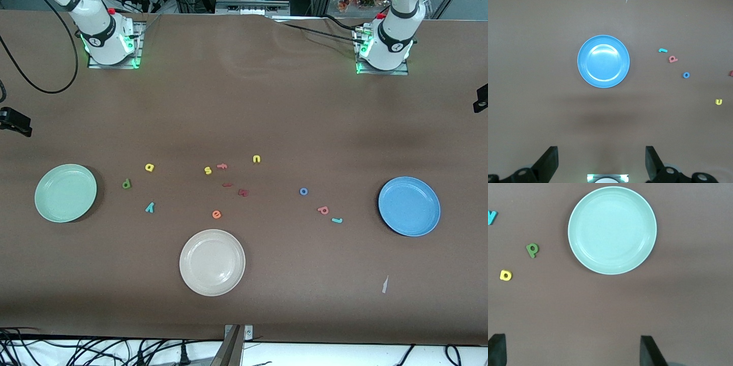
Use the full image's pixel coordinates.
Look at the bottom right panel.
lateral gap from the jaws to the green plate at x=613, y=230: right: 0.07 m
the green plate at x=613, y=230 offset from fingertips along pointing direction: 0.38 m
